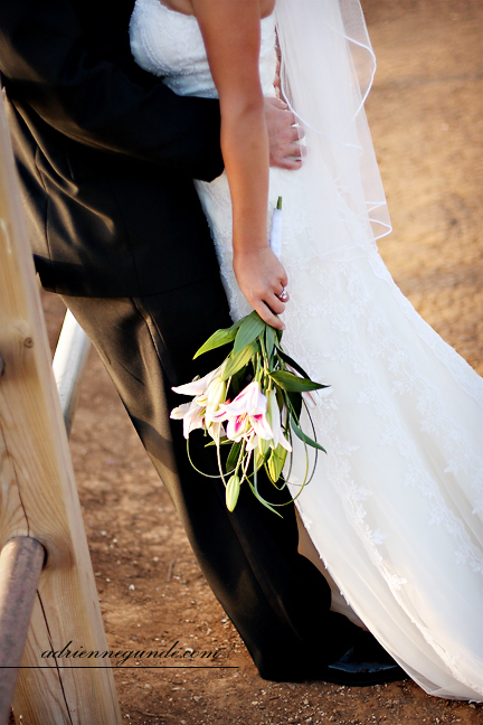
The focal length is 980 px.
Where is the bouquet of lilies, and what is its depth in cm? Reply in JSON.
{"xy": [249, 405], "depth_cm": 161.4}
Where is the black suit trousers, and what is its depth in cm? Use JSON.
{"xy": [214, 534], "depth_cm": 192.9}
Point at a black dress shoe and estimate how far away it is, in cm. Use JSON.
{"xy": [362, 665], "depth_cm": 205.4}
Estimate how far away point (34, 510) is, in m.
1.57
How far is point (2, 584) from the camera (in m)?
1.47
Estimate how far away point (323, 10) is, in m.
1.79
